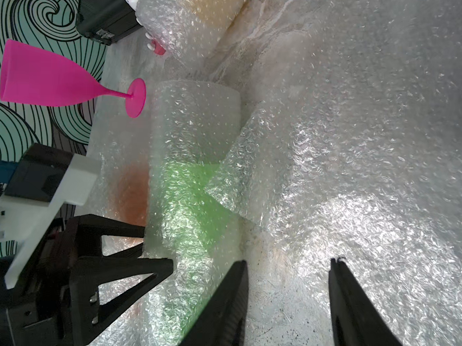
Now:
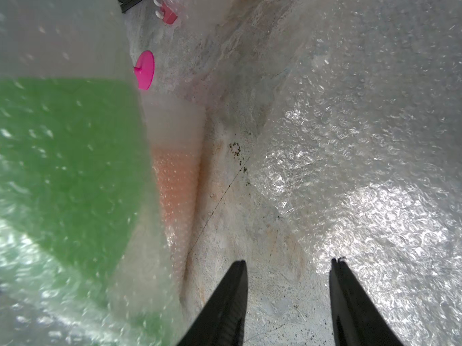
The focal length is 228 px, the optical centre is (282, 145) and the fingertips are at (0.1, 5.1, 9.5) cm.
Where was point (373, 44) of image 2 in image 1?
[338, 78]
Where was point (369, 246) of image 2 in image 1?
[340, 249]
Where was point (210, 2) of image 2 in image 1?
[199, 41]
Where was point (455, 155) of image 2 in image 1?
[401, 168]
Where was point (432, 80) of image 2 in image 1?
[382, 109]
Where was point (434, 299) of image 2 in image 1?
[393, 290]
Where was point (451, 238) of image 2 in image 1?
[402, 236]
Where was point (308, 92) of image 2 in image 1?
[285, 117]
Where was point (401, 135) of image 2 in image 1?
[361, 153]
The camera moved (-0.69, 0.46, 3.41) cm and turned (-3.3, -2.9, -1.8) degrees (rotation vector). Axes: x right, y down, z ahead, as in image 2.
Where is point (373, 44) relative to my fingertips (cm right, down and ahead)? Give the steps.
In image 1: (338, 78)
Lens distortion: small
Without the rotation = (338, 78) rotated by (3.3, 2.9, 1.8) degrees = (354, 64)
Parallax in y = 64 − 44 = 20 px
Pixels from centre = 64 − 145 = -81 px
Depth = (focal length × move down − pixels from centre × move ahead) ÷ parallax = (228 × 0.46 − (-81) × 3.41) ÷ 20 = (104.88 − (-276.21)) ÷ 20 = 381.09 ÷ 20 = 19.1 cm
Right of the camera ≈ 7.6 cm
Down from the camera ≈ -7.9 cm
Offset = (right, down, depth) − fingertips = (7.6, -7.9, 19.1) − (0.1, 5.1, 9.5) = (7.5, -13.0, 9.6) cm
Between the fingers? no
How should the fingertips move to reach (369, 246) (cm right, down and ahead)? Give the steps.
In image 1: (340, 249)
Lens distortion: small
Without the rotation = (340, 249) rotated by (3.3, 2.9, 1.8) degrees = (348, 237)
Parallax in x = 348 − 369 = -21 px
Pixels from centre = 348 − 282 = 66 px
Depth = (focal length × move right − pixels from centre × move ahead) ÷ parallax = (228 × (-0.69) − 66 × 3.41) ÷ (-21) = (-157.32 − 225.06) ÷ (-21) = -382.38 ÷ (-21) = 18.2 cm
Right of the camera ≈ 6.9 cm
Down from the camera ≈ 7.6 cm
Offset = (right, down, depth) − fingertips = (6.9, 7.6, 18.2) − (0.1, 5.1, 9.5) = (6.8, 2.5, 8.7) cm
Between the fingers? no
